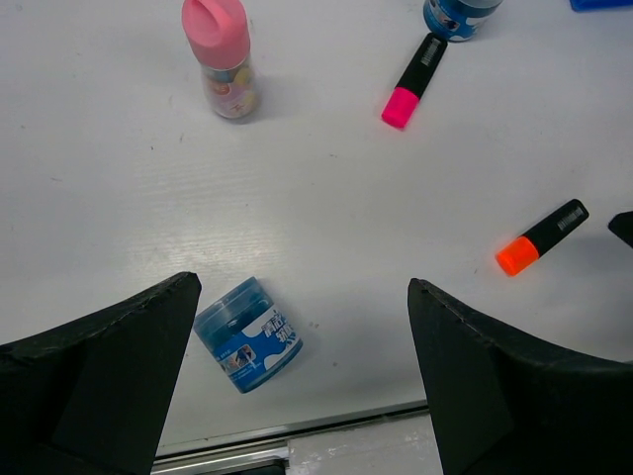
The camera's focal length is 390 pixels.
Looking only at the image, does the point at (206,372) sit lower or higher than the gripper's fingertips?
Lower

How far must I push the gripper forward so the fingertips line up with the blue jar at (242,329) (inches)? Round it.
2 in

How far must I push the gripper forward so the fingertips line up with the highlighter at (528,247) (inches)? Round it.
6 in

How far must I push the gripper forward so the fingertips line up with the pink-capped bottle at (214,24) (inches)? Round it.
7 in

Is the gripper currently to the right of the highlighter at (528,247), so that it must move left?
No

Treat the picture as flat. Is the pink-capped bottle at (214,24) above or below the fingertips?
Above

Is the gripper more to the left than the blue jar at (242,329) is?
No

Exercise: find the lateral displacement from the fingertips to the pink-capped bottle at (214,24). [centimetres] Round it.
Left: 6 cm

